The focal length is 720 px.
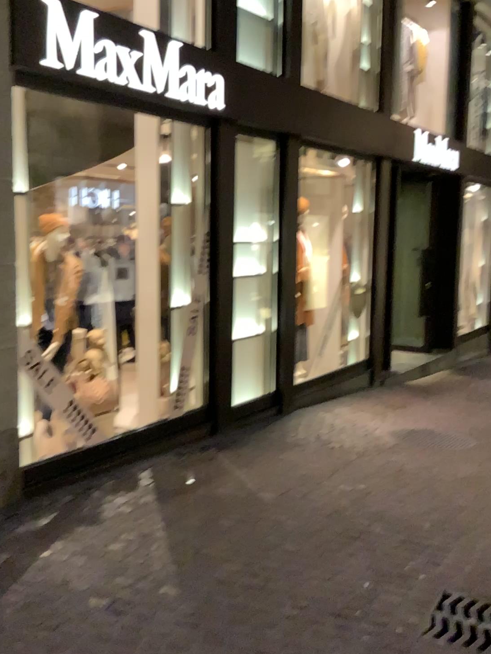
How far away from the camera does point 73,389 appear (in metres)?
4.55

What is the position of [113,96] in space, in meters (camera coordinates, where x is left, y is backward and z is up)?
(0.81, -4.39, 1.42)

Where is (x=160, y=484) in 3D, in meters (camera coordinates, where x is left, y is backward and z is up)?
(0.52, -4.44, -0.96)

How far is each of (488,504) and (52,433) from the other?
8.77 ft

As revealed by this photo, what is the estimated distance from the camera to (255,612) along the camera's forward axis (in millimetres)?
2920

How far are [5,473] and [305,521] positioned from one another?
1.64 metres

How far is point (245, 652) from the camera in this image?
261cm

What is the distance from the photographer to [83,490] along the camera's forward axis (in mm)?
4249

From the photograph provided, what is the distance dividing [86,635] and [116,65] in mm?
3219

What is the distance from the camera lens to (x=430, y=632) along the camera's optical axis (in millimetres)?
2823

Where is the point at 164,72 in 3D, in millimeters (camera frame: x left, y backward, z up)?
(543, -4752, 1700)

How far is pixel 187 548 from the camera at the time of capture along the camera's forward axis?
3521mm

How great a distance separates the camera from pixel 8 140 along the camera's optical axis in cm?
375

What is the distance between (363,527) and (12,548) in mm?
1790

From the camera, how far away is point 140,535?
3.65 m

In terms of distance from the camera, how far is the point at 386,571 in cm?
336
